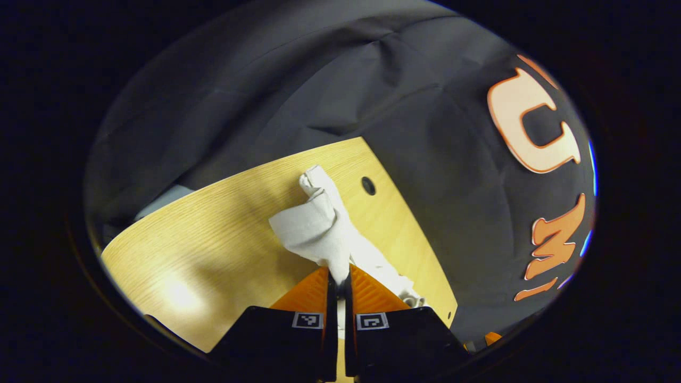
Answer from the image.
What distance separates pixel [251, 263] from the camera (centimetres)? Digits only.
16.7
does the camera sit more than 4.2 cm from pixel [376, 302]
Yes
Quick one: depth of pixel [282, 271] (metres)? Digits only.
0.188
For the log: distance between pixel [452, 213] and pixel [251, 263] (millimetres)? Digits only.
571
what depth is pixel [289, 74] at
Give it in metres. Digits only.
0.303
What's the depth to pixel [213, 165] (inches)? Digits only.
20.9
